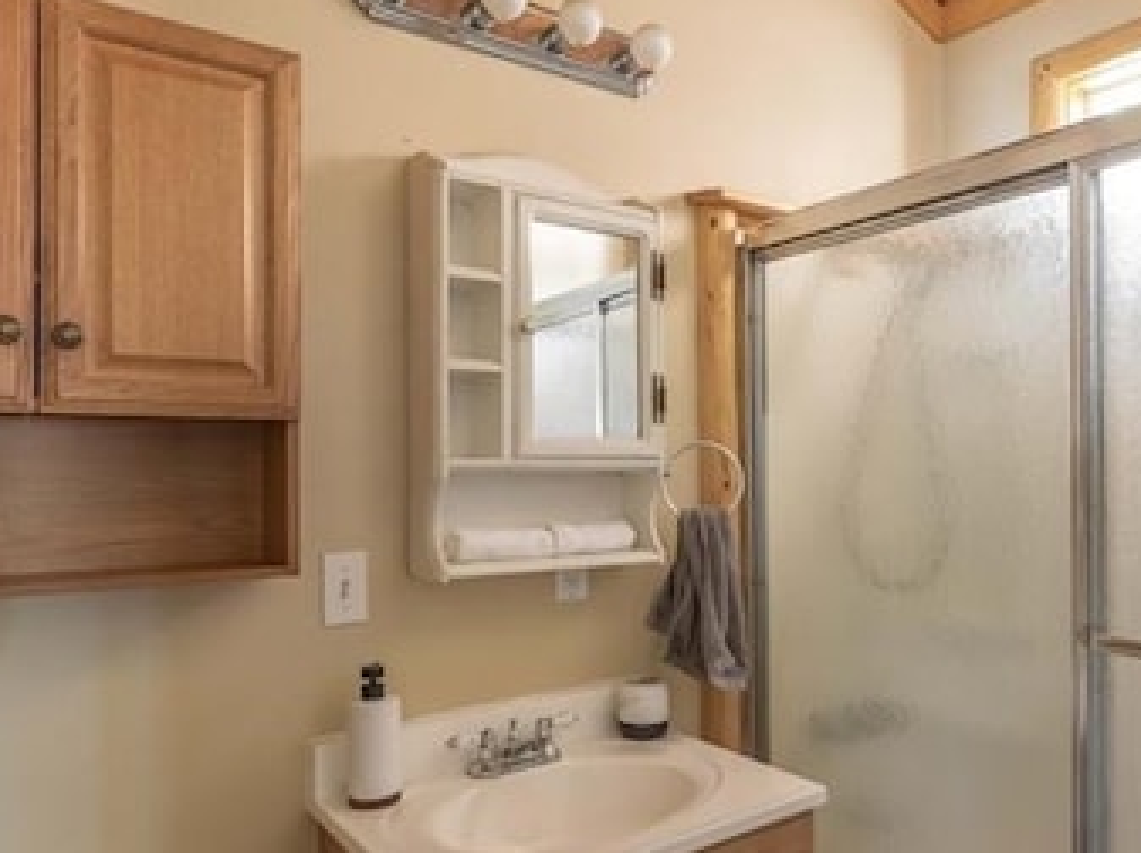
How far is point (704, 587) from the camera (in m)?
1.70
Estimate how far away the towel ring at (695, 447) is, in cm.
184.1
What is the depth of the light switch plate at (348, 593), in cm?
141.8
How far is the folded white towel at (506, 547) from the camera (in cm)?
149.2
